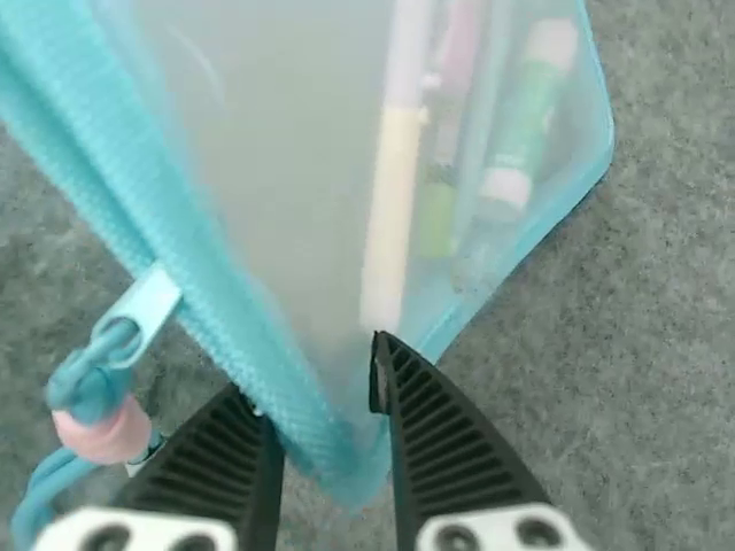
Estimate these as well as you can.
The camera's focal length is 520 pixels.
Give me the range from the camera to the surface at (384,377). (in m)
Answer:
Around 0.115 metres.
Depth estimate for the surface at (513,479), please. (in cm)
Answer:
The depth is 8.4 centimetres.
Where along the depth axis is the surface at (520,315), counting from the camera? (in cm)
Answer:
It's about 21.1 centimetres away.
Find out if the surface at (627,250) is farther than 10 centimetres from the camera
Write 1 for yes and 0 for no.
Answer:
1
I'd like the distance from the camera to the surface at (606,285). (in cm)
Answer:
Somewhere near 21.9 centimetres.
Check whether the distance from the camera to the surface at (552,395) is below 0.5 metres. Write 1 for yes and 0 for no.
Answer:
1
